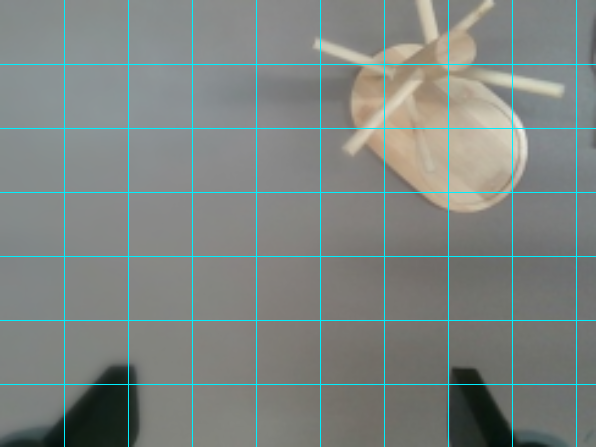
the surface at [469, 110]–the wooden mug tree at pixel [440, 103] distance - 3.4 centimetres
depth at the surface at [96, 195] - 61.6 centimetres
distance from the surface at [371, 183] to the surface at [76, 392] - 43.4 centimetres
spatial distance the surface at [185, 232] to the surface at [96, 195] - 10.9 centimetres
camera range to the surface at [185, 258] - 62.7 centimetres
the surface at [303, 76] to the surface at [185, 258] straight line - 24.9 centimetres
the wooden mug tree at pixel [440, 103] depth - 57.9 centimetres
